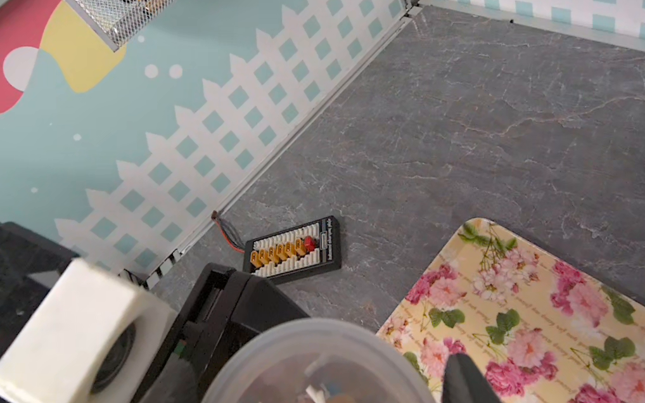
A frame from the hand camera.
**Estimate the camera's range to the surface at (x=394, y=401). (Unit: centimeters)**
8.3 cm.

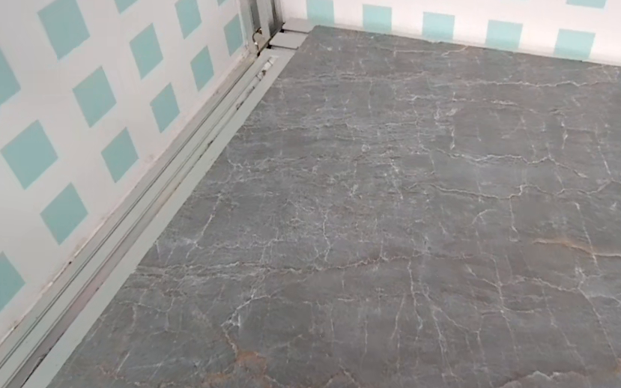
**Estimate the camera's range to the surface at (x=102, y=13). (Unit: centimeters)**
36.0 cm.

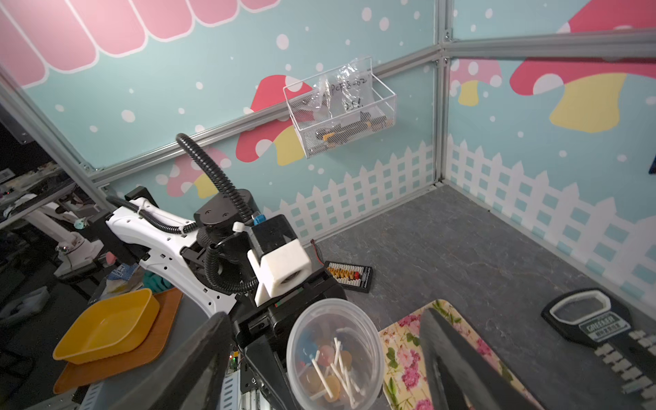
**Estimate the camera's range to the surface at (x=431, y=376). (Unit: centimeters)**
9.0 cm.

